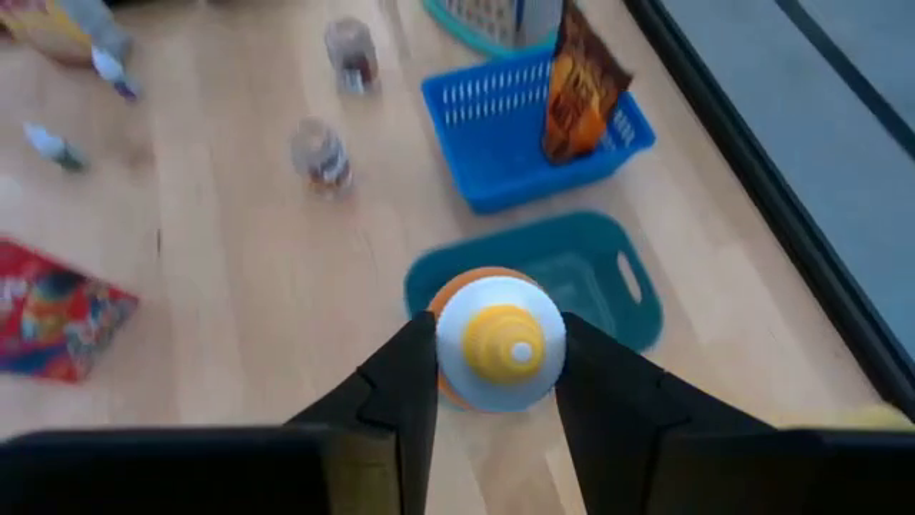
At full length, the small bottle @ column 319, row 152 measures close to 62 millimeters.
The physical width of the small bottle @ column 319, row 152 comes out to 39 millimeters.
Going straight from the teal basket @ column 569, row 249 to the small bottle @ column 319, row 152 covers 202 millimeters.
